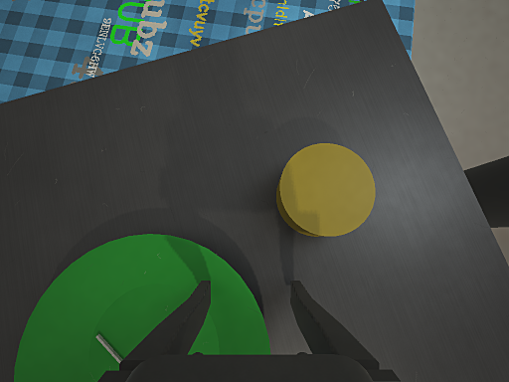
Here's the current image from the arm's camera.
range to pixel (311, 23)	220 mm.
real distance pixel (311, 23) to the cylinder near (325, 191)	160 mm.
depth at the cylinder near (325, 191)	157 mm.
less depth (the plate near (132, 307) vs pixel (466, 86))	The plate near (132, 307).
